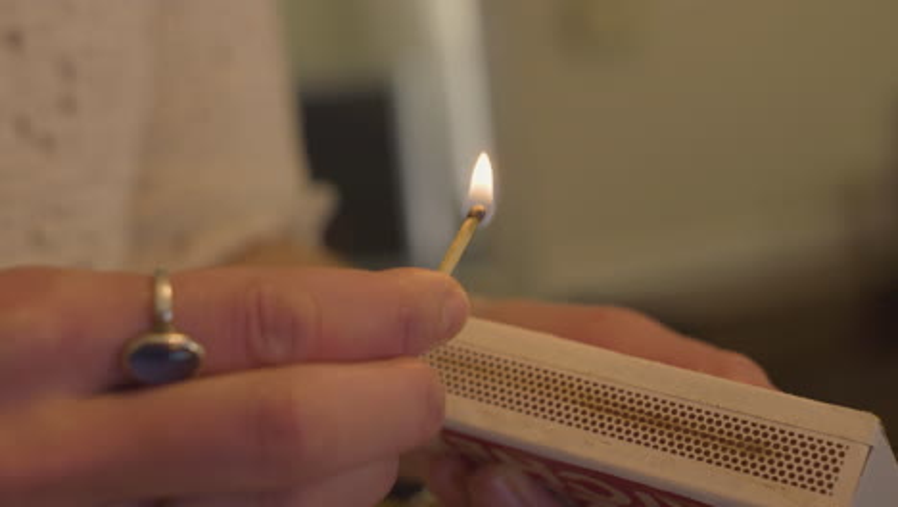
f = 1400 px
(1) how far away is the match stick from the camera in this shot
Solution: approx. 246 mm
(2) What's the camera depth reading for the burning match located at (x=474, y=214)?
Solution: approx. 259 mm
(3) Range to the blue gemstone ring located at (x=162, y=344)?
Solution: approx. 213 mm
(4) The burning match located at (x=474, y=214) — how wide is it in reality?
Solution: approx. 4 mm
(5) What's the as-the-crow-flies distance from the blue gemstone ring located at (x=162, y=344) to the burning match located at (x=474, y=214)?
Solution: approx. 71 mm
